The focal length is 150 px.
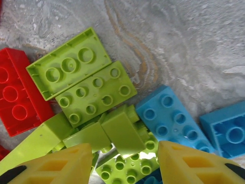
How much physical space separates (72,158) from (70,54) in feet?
0.27

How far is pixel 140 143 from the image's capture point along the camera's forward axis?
10.5cm

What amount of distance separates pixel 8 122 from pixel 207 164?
0.14m

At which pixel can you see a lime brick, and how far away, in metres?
(120, 132), 0.105 metres

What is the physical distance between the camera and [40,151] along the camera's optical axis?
0.11 m

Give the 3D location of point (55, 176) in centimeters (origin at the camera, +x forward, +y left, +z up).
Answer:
(5.7, 2.6, -3.2)

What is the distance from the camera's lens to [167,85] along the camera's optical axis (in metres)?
0.13

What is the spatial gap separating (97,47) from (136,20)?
40mm

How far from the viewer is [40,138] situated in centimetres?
10.9

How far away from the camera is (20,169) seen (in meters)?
0.06

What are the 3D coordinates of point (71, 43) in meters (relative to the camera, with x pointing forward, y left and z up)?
(0.119, 0.041, 0.039)

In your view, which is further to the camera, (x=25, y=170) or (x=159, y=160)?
(x=159, y=160)

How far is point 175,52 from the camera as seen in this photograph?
126mm

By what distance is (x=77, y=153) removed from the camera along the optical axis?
0.07 m

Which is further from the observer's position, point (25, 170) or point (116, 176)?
point (116, 176)

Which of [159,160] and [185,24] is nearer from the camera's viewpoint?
[159,160]

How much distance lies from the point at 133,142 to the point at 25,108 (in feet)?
0.29

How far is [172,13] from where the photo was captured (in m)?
0.12
